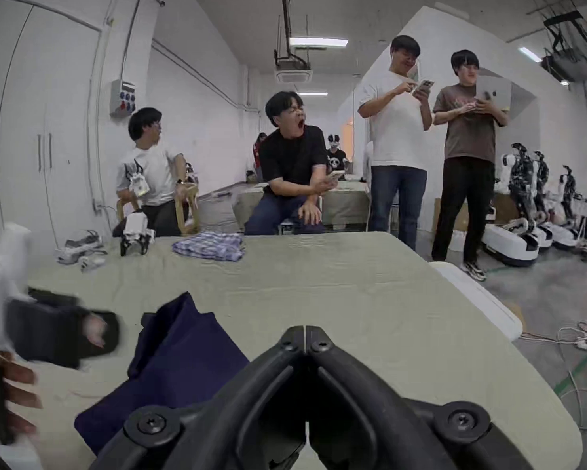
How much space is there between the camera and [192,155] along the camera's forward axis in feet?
16.395

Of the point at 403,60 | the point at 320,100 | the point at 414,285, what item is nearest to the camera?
the point at 414,285

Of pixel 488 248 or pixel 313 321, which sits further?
pixel 488 248

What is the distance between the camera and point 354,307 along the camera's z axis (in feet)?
1.706

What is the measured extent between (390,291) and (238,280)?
44.9 cm

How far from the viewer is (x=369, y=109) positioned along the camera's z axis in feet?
3.817

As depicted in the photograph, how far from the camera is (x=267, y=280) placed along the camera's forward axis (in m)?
0.674

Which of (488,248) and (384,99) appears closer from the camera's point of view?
(384,99)

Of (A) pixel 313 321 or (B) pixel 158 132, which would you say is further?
(B) pixel 158 132

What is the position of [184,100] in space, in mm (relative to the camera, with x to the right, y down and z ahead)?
(-2566, -3080, 4236)

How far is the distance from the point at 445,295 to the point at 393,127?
107.1 cm

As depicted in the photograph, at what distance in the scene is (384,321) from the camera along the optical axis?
45.5 cm

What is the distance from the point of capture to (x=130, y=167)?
1.237m

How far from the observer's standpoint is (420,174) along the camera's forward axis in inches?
49.91

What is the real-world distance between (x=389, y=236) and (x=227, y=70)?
27.663 ft

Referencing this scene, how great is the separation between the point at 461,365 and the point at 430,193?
2634mm

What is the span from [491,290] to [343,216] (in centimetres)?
177.0

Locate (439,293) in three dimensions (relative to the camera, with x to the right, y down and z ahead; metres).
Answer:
(0.401, 0.166, 0.523)

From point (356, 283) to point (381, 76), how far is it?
135.3 cm

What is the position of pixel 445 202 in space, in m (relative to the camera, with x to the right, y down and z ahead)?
(1.148, -0.246, 1.439)

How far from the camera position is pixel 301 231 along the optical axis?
1230mm

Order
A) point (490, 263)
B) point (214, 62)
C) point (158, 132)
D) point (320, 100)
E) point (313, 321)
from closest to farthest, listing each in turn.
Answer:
point (313, 321) → point (158, 132) → point (490, 263) → point (214, 62) → point (320, 100)

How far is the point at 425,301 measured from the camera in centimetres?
50.1
